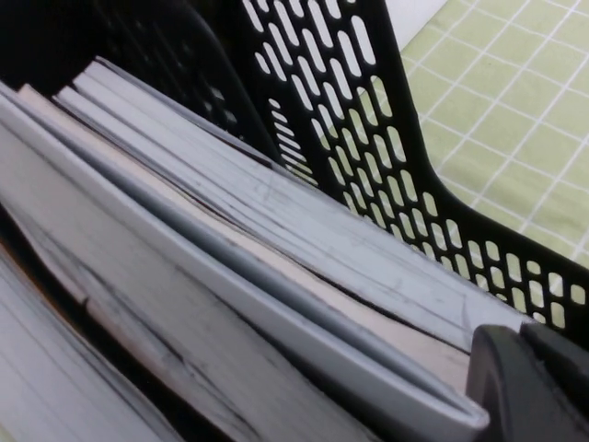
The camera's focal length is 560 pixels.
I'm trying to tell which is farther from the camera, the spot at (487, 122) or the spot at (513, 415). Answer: the spot at (487, 122)
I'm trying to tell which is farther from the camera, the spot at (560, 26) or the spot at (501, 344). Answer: the spot at (560, 26)
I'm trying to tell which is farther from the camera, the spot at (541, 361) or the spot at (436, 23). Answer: the spot at (436, 23)
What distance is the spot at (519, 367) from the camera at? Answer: 0.097 metres
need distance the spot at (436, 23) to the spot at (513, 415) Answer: 0.565 metres
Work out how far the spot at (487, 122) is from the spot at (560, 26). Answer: 0.154 metres
